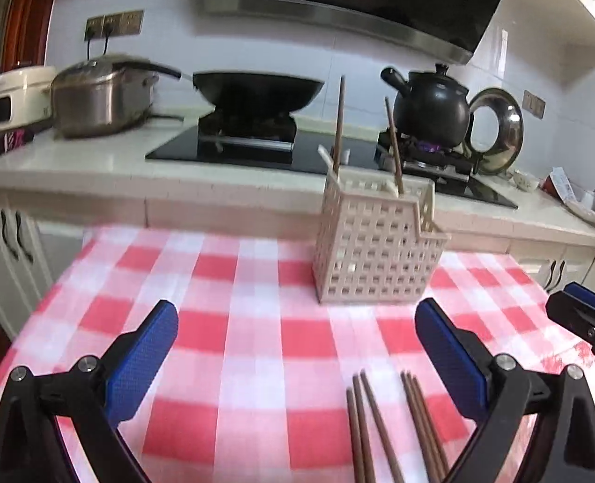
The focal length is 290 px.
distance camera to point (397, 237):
30.2 centimeters
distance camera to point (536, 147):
99.3 centimeters
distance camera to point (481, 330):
32.3 centimeters
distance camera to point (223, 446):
17.8 centimeters
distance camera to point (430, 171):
63.6 centimeters
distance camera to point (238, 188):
39.6 centimeters
